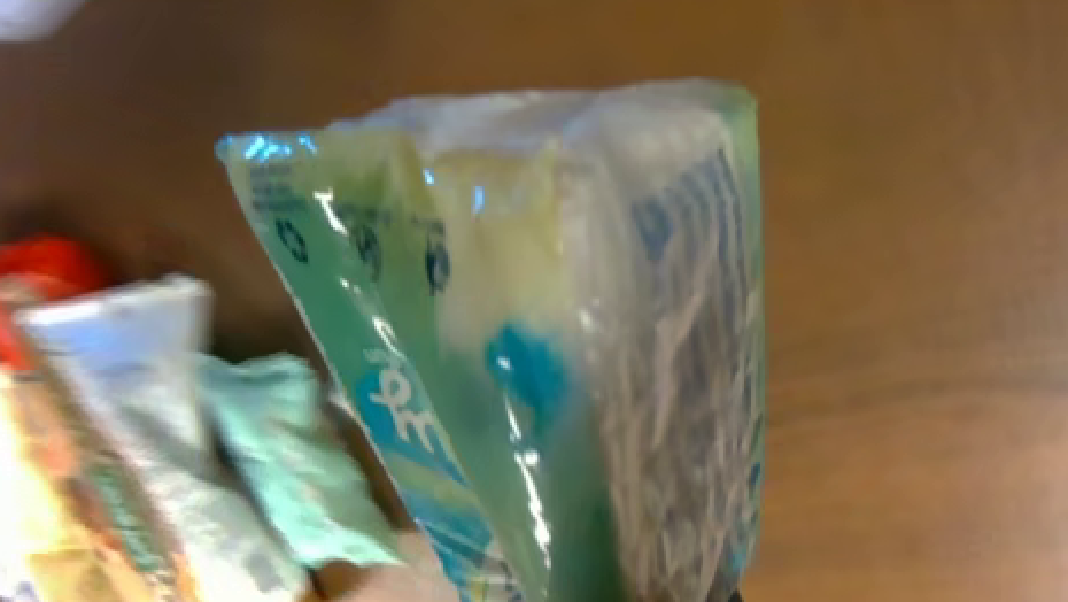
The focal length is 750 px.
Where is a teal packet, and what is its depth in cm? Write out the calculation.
Location: (297, 467)
Edges: (246, 363), (344, 559)
Span in pixels = √((344 − 246)² + (559 − 363)²) = 219 px
True span ≈ 10.5 cm
Distance = focal length × true span ÷ span in pixels = 750 × 10.5 ÷ 219 = 36.0 cm
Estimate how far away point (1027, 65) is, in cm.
23.5
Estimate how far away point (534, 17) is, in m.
0.280
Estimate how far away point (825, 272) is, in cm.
27.7
